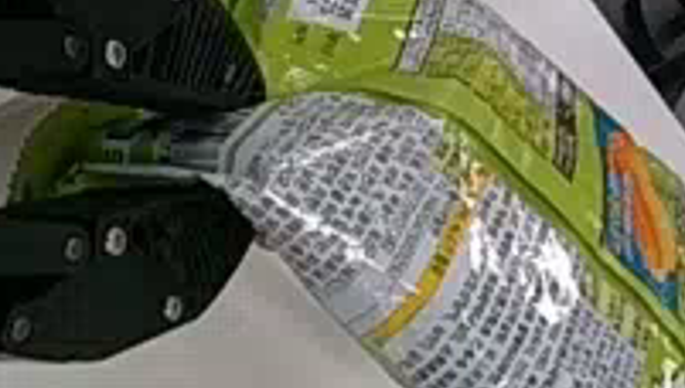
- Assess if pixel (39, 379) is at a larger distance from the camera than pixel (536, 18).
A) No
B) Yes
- A) No
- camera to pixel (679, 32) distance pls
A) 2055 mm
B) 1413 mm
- A) 2055 mm
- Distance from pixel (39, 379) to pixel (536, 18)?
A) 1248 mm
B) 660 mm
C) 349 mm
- C) 349 mm
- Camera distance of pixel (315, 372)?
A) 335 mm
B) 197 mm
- A) 335 mm
